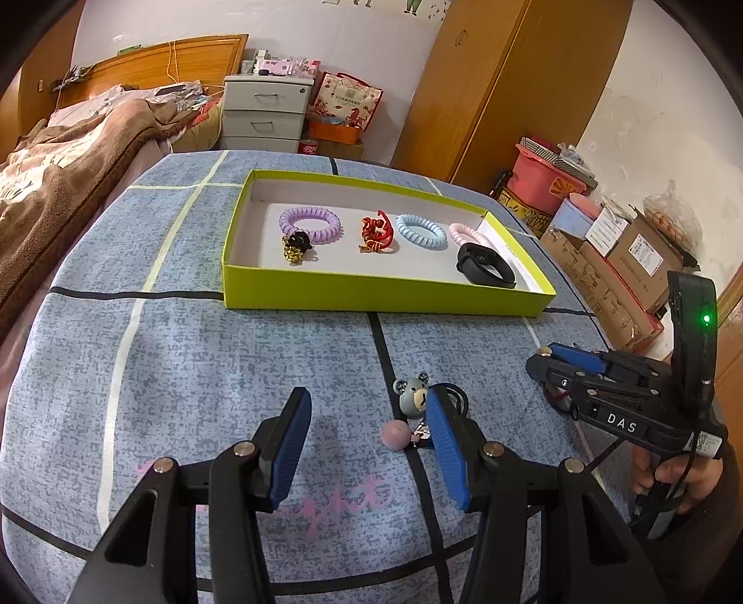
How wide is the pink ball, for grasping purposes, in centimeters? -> Maybe 1.5 cm.
